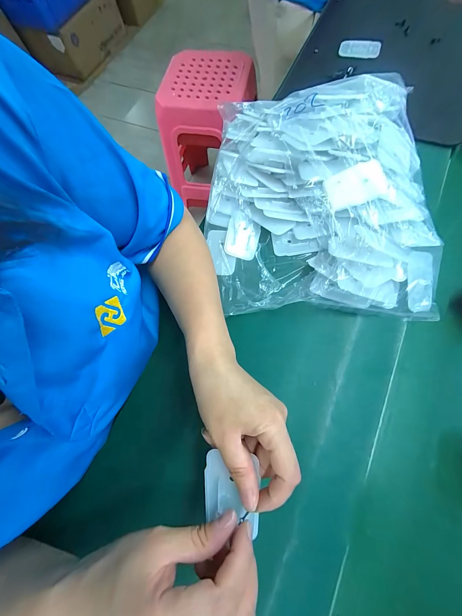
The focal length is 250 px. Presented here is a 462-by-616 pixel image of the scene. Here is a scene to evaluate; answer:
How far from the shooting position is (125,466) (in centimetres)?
26.8

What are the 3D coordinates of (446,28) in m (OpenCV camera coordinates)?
(0.380, -0.492, 0.438)

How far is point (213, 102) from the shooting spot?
0.781 metres

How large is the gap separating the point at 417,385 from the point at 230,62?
107.1 centimetres

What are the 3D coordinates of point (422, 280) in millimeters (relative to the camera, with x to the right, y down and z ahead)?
(211, -30, 274)

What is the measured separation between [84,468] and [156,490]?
0.083 meters

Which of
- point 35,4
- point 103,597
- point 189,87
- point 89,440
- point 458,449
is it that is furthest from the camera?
point 35,4

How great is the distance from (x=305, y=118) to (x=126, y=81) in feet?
6.698

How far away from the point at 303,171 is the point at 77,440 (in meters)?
0.382

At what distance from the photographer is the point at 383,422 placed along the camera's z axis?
0.267 metres

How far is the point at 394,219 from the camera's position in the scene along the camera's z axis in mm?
289

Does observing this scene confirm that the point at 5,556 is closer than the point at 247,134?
Yes

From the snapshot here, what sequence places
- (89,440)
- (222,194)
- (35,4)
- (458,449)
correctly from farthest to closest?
(35,4) → (222,194) → (458,449) → (89,440)

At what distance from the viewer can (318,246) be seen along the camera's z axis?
1.085ft

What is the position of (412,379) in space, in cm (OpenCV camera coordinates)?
(20.9, 8.2, 28.5)

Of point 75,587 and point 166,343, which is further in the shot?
point 166,343

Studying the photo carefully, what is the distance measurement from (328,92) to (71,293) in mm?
373

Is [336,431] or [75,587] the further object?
[336,431]

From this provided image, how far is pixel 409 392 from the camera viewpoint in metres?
0.280

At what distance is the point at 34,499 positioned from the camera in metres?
0.172

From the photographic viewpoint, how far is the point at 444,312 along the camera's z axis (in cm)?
30.8

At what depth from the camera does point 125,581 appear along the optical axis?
0.504 ft

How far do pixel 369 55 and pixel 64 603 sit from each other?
2.609 feet
